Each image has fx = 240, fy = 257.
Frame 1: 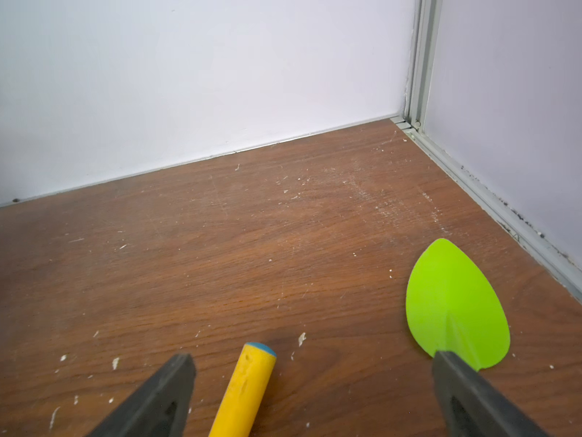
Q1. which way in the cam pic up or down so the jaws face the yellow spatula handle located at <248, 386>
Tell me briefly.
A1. Looks like down.

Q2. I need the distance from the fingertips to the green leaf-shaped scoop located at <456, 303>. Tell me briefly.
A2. Roughly 19.2 cm.

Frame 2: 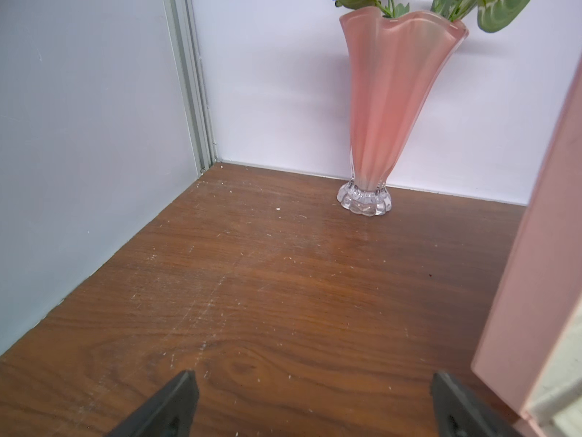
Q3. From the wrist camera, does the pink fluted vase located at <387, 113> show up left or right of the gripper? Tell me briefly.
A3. I'd say right.

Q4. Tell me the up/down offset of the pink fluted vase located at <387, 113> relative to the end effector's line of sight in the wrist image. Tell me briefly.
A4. I'd say 7.2 cm up.

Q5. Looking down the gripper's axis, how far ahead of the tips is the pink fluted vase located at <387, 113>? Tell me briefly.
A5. Looks like 31.1 cm.

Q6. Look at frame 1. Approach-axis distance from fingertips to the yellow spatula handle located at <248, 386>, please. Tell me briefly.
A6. About 4.6 cm along the axis.

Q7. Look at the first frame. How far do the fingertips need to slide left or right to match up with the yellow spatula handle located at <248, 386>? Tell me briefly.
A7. It's 4.0 cm left.

